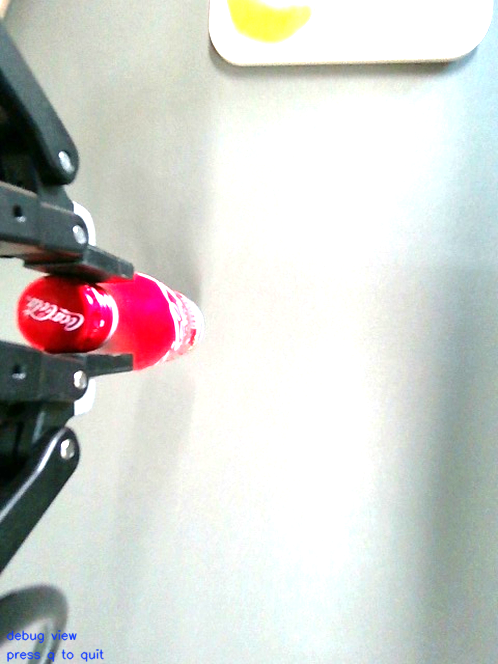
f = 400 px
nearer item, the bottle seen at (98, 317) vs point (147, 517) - The bottle seen at (98, 317)
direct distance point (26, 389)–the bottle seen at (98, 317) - 2in
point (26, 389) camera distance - 3in
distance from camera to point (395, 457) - 15in
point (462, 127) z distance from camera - 15in
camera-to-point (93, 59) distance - 16in
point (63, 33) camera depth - 17in
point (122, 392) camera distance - 16in
